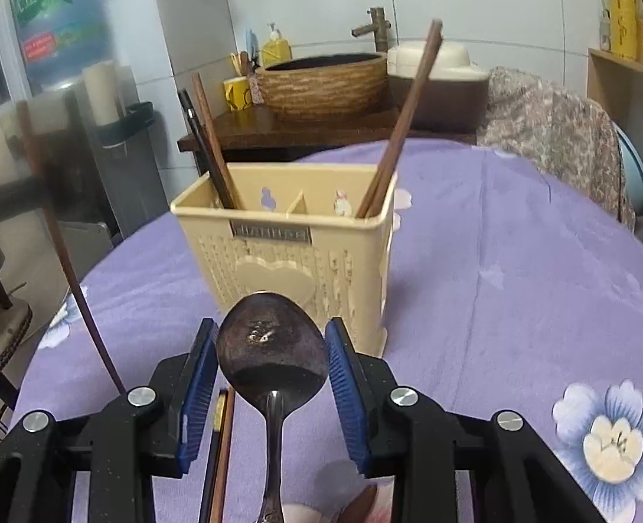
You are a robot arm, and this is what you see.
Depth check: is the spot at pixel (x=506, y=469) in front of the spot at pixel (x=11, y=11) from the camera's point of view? yep
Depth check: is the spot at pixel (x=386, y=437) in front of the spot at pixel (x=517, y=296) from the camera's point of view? yep
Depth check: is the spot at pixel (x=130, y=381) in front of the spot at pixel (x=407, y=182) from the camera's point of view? yep
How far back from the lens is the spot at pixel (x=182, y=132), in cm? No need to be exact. 98 centimeters
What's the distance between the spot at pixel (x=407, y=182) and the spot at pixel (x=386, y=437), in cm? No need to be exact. 50 centimeters
